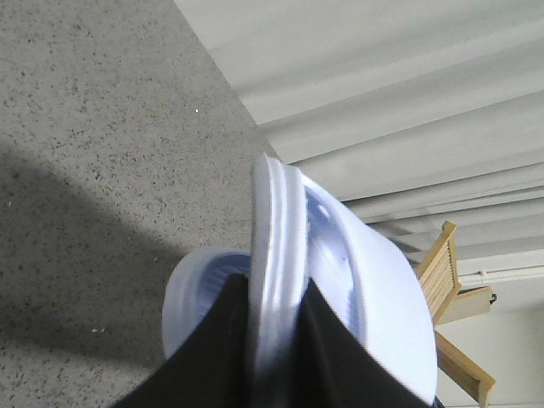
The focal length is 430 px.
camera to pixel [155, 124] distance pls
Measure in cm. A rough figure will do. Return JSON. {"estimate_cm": 41}
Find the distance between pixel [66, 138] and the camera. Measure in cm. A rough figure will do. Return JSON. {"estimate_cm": 30}
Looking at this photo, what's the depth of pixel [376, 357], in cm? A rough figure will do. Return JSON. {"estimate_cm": 14}
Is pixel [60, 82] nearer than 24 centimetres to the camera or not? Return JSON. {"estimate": false}
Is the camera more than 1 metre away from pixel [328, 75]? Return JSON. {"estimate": false}
